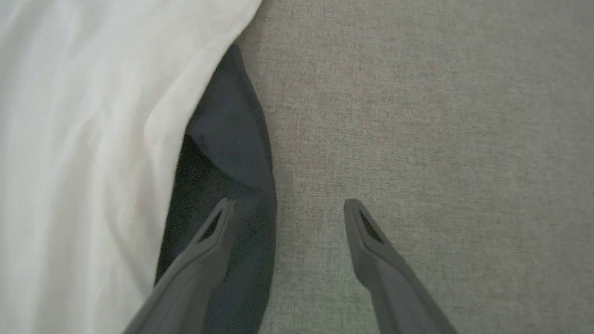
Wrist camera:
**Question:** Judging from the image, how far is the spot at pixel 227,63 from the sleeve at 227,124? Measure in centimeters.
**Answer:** 3.7

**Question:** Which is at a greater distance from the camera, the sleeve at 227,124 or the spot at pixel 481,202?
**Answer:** spot at pixel 481,202

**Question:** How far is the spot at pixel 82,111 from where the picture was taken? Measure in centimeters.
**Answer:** 14.1

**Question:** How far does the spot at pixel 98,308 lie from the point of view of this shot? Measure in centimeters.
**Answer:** 10.6

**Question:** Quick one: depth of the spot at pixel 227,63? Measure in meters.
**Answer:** 0.137

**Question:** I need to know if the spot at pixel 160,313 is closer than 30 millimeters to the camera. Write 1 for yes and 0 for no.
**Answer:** 0

